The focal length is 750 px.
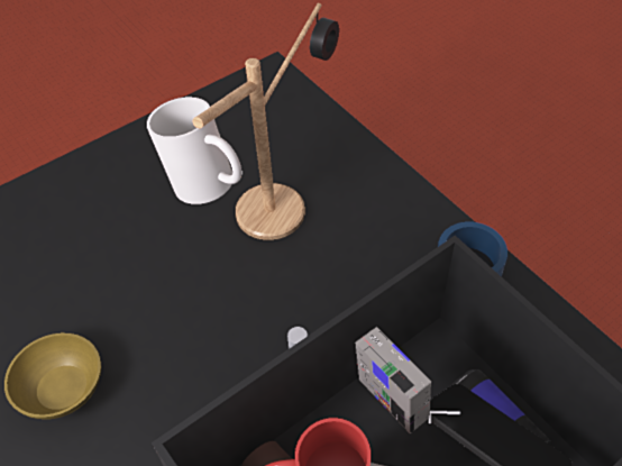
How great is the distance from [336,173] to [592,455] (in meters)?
0.549

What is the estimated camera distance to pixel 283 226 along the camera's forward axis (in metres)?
1.077

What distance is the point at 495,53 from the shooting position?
2728mm

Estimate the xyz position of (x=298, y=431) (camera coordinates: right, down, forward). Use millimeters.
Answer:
(-15, 238, 898)

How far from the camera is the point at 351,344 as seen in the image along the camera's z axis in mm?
856

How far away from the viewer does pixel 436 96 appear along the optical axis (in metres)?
2.594

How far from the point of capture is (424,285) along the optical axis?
0.882 metres

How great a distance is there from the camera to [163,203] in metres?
1.128

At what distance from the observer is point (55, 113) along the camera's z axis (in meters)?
2.589

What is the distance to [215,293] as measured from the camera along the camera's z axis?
3.369 ft

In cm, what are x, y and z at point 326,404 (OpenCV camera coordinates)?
(1.9, 21.1, 91.7)

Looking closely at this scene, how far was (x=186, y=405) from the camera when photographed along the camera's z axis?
92.8 cm

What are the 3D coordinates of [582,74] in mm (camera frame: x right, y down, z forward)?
(983, -575, 2643)
